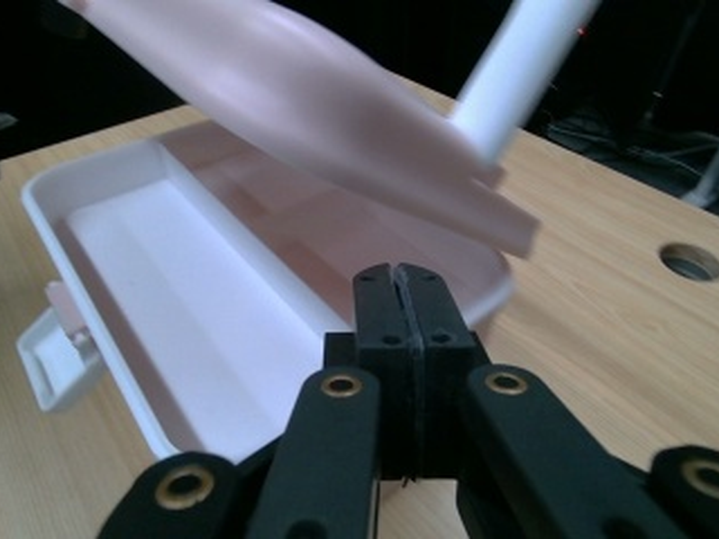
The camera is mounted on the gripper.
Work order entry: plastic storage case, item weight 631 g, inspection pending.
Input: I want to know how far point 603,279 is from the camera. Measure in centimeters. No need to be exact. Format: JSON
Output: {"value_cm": 39}
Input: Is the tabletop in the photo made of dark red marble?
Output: No, it has a light wood-grain finish.
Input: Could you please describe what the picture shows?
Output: A black gripper is positioned in front of an open pale pink and white plastic box on a light wooden table.
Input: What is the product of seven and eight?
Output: Fifty-six
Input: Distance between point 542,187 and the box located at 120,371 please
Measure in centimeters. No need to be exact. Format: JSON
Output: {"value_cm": 44}
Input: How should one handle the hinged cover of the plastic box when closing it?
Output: Lower it gently and evenly.
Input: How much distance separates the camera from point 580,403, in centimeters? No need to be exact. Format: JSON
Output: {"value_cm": 31}
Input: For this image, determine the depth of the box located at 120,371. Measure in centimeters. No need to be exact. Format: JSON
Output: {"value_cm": 16}
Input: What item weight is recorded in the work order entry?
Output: 631 g
